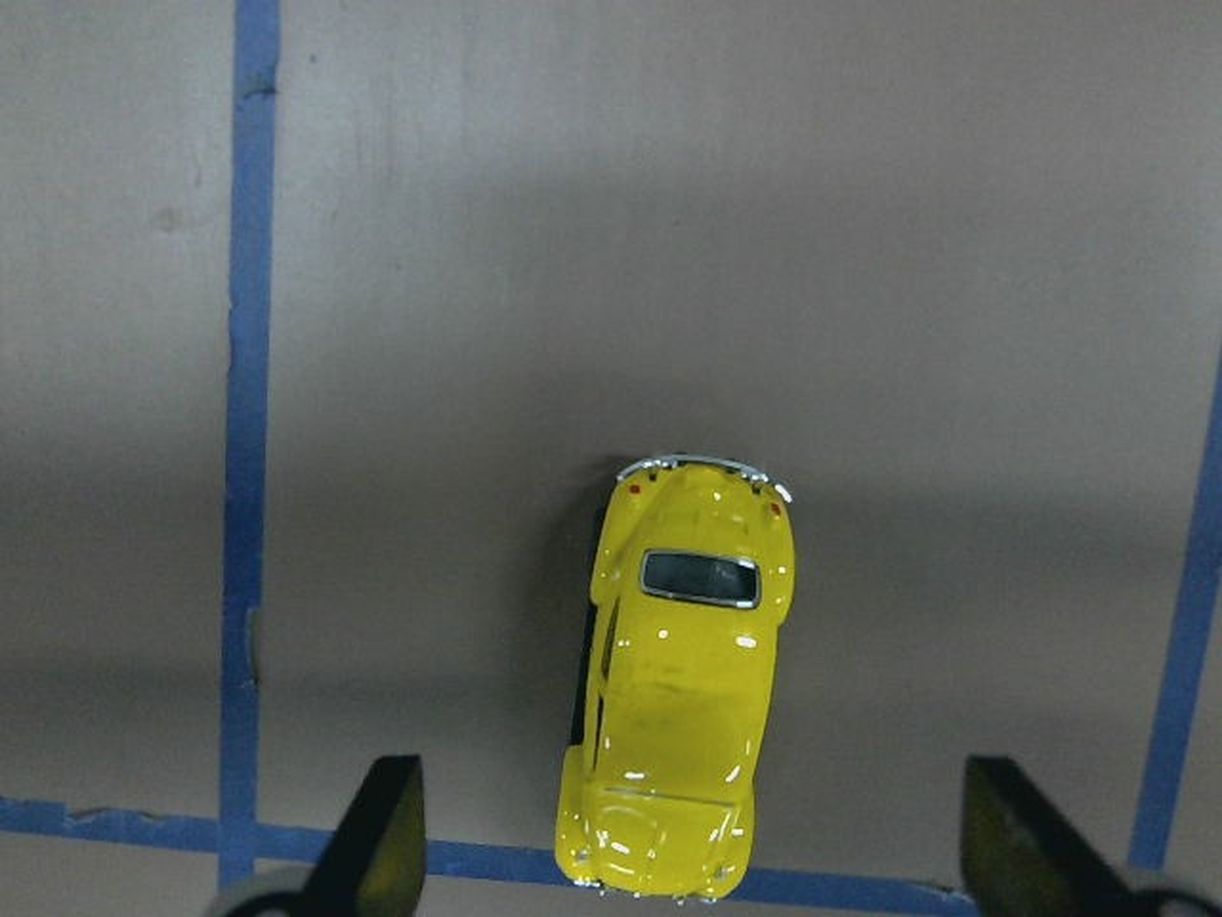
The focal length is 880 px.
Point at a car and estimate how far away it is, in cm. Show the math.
Pixel: (694, 558)
Opposite edges: (583, 661), (770, 690)
Size in pixels = √((770 − 583)² + (690 − 661)²) = 189 px
Real size ≈ 4.1 cm
Depth = focal length × real size ÷ size in pixels = 880 × 4.1 ÷ 189 = 19.1 cm
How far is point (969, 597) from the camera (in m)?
0.219
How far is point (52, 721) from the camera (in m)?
0.230
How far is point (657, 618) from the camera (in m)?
0.186
